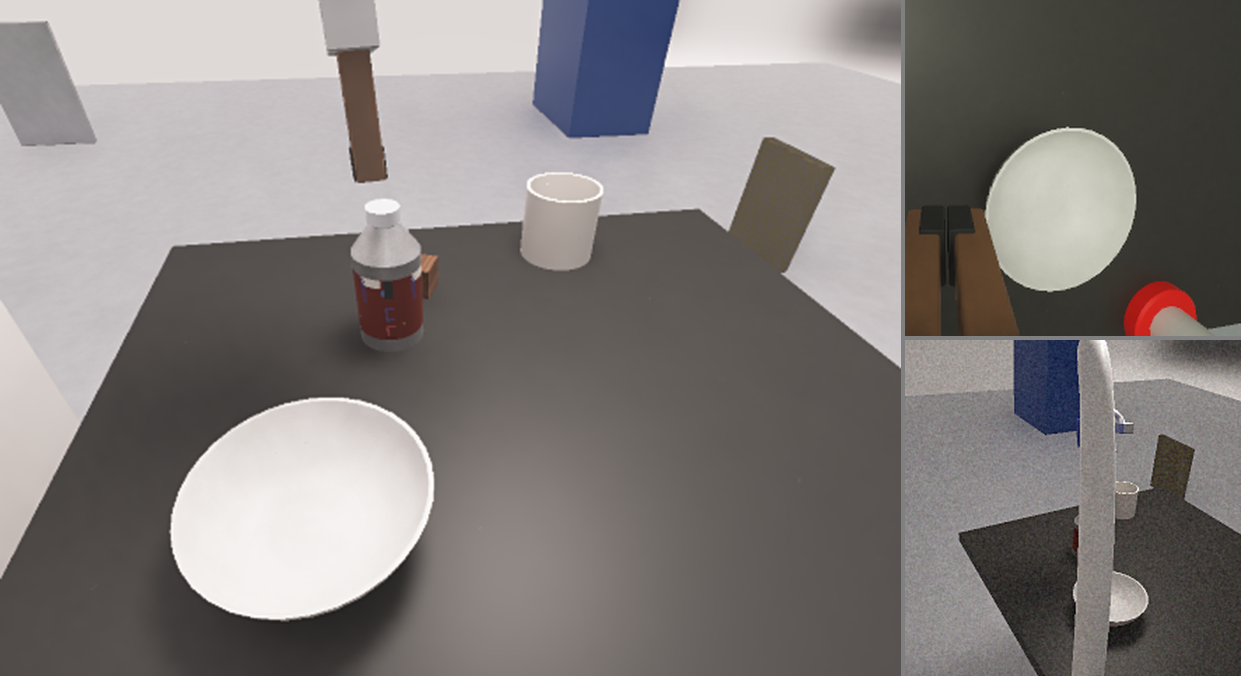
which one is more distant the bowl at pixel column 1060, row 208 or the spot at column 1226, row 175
The spot at column 1226, row 175 sits farther back.
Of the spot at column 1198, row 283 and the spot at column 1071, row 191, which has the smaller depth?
The spot at column 1071, row 191, I think.
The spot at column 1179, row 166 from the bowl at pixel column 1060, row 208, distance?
Best guess: 16.6 centimeters.
